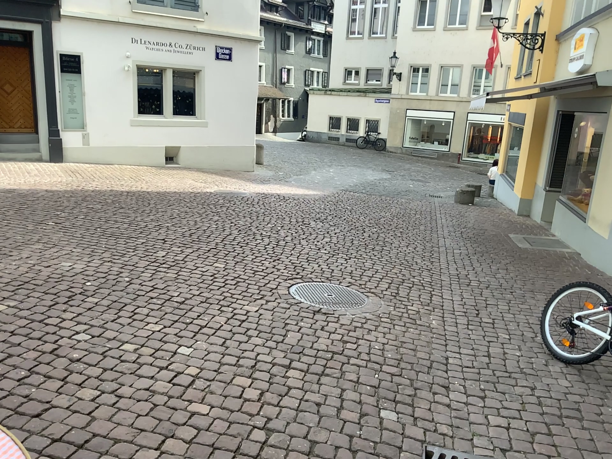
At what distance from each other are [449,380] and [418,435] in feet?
2.42

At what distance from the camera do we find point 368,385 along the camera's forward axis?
3006mm

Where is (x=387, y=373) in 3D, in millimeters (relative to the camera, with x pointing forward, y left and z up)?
(3195, -541, -898)

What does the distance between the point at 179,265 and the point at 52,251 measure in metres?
1.19

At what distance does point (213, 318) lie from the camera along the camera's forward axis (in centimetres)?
368

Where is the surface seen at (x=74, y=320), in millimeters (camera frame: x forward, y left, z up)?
(3350, 1492, -596)

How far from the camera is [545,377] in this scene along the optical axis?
3.34 meters

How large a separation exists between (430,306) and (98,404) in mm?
3029

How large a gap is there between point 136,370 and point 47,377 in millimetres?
441

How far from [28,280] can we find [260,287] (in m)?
1.84

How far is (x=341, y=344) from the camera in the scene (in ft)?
11.6

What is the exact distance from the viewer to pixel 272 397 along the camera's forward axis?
2732 millimetres

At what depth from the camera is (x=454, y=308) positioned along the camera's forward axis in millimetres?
4617

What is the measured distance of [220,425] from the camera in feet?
7.98

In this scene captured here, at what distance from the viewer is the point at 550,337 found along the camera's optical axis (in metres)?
3.75

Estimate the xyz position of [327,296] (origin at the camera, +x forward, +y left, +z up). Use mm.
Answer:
(4430, -231, -580)

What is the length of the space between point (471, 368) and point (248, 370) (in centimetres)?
152

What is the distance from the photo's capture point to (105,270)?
14.4 feet
